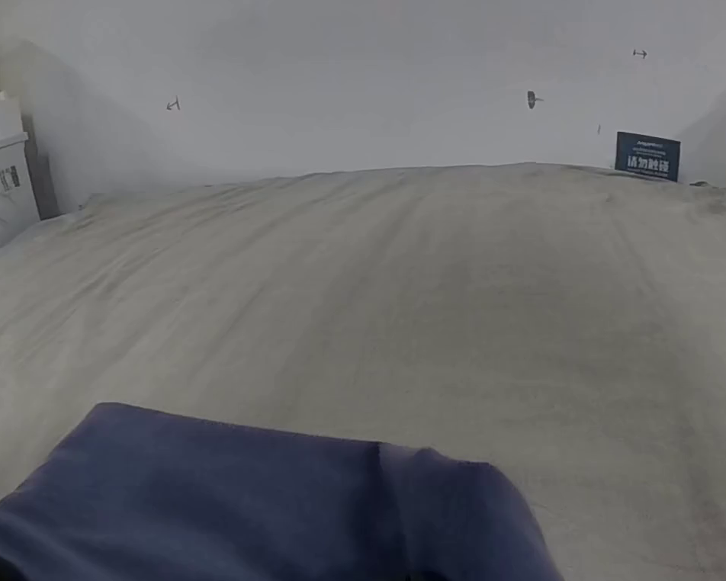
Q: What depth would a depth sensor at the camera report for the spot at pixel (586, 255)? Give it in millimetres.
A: 359 mm
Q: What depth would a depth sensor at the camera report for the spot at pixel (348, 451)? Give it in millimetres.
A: 157 mm
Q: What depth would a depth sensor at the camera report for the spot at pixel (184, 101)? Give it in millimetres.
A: 1176 mm
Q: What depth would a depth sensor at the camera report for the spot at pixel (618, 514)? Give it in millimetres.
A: 124 mm
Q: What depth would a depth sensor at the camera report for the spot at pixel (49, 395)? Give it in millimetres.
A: 240 mm
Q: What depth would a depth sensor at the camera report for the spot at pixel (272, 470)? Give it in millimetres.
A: 153 mm
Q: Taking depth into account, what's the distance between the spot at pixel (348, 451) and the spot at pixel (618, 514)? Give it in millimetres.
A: 107 mm
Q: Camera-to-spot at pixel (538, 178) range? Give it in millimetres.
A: 759 mm
